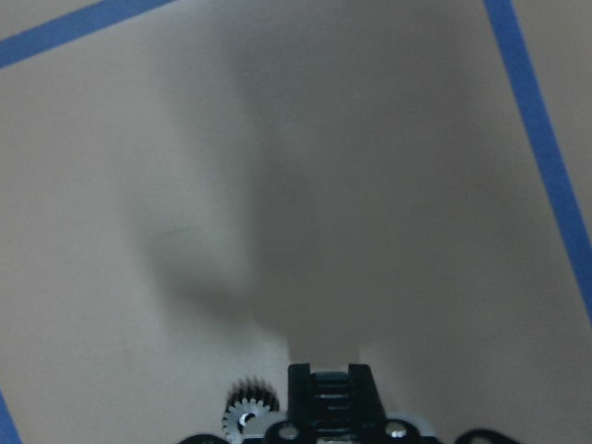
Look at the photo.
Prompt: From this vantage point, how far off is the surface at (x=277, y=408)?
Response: 18.2 cm.

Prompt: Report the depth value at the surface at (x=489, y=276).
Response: 18.2 cm.

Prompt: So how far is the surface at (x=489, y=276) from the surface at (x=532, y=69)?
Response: 8.1 cm.

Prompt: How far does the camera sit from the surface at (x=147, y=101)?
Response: 17.8 cm.

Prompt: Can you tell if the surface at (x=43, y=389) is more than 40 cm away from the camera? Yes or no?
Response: No.

